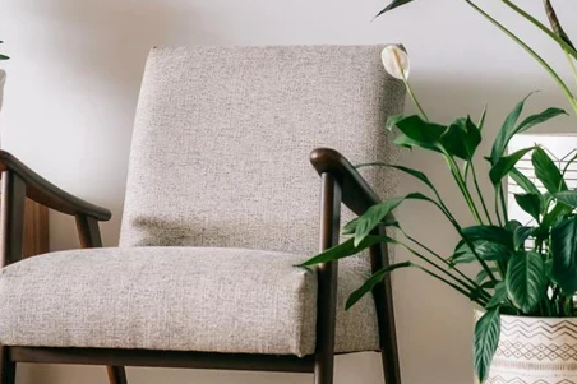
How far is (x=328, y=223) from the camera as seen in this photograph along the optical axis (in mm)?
1828

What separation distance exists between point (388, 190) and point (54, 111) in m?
0.89

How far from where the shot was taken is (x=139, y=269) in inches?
73.2

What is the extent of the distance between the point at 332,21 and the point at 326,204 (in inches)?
34.2

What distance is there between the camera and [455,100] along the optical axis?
2553 mm

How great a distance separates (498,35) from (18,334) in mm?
1279

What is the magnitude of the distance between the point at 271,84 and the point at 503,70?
21.9 inches

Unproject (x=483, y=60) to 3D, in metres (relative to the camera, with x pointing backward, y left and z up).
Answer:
(-2.54, -0.44, 0.30)

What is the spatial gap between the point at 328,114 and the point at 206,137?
0.87 feet

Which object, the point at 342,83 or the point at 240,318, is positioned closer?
the point at 240,318

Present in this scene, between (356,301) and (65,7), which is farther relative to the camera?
(65,7)

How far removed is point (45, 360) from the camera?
74.6 inches

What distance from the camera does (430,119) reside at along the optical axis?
101 inches

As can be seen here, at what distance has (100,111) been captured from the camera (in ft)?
8.77

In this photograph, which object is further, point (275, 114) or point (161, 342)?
point (275, 114)

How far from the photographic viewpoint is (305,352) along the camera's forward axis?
1.79 metres

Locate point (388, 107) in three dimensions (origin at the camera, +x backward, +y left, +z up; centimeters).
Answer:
(-231, -21, 17)

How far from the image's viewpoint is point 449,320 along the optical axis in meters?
2.58

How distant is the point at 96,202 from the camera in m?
2.68

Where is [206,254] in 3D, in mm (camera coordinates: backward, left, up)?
(-1937, 142, -108)

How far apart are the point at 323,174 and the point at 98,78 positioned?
1.00 meters
